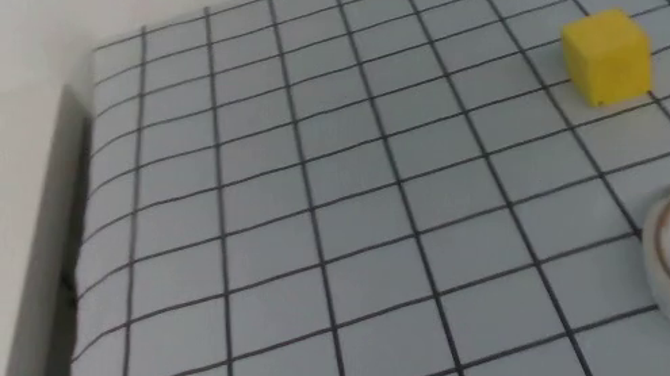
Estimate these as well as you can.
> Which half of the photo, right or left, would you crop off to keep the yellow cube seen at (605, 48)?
left
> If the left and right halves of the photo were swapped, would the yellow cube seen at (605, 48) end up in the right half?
no
